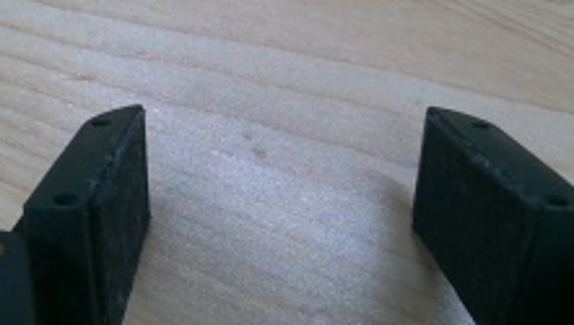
> distance camera pixel (x=492, y=263)
(Unit: millimetres)
78
> What's the camera depth reading for pixel (x=429, y=175)? (Unit: millimetres)
94
> Which is the more distant of pixel (x=32, y=230) and pixel (x=432, y=100)?
pixel (x=432, y=100)
> Using depth, how far is pixel (x=40, y=71) from pixel (x=432, y=100)? (Unit: millimetres)
87
> For this image, determine the depth of pixel (x=211, y=172). (Unit: millimetres)
115
> how far apart pixel (x=32, y=230) and pixel (x=492, y=263)
(Unit: millimetres)
59
